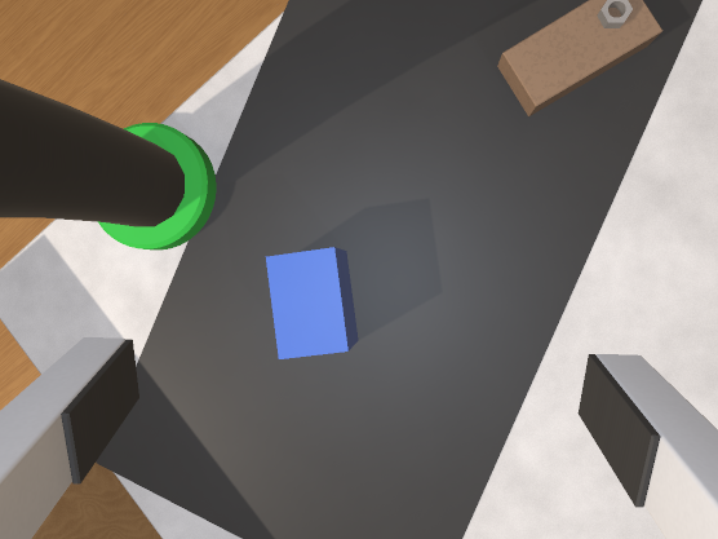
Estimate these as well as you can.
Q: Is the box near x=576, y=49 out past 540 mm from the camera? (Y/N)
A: N
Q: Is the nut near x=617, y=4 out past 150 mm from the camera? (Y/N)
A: Y
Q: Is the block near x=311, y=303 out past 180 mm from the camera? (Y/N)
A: Y
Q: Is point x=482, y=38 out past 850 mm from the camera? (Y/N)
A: N
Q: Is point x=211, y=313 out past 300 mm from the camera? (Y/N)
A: Y
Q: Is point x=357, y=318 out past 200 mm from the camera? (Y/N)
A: Y
